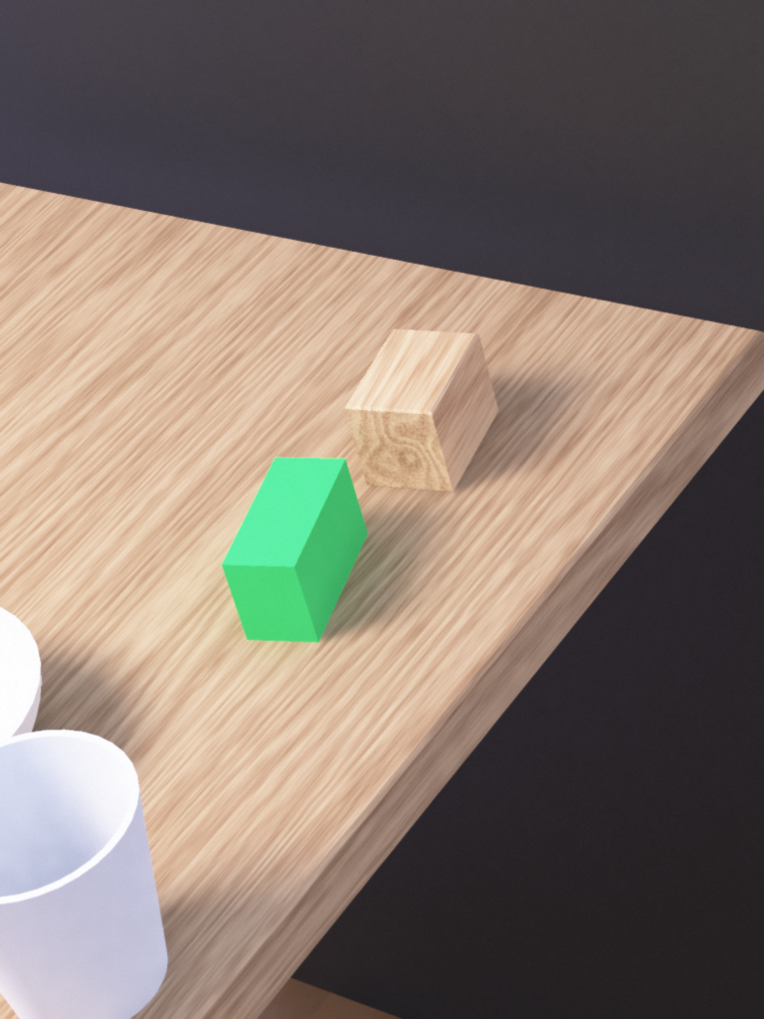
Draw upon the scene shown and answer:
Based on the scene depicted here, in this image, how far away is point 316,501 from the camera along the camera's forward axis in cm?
126.1

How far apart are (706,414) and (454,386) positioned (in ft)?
0.377

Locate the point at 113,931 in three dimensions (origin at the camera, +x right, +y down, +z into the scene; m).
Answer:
(-0.096, 0.152, 1.081)

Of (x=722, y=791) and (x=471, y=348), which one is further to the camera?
(x=722, y=791)

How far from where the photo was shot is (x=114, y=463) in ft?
4.557

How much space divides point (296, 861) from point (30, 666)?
0.500ft

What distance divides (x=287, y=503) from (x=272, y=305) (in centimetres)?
21.9

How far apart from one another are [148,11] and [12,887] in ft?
1.882

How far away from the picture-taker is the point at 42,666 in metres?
1.286

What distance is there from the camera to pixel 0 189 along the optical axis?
1.607 metres

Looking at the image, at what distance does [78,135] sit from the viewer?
5.410ft

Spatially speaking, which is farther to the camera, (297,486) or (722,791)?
(722,791)

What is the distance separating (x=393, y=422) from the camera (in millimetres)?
1299

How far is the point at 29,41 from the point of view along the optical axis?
1621mm

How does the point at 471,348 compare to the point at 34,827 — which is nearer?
the point at 34,827

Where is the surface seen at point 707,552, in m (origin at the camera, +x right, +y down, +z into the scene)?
(0.170, 0.023, 1.570)

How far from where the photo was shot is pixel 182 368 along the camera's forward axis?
143.6cm
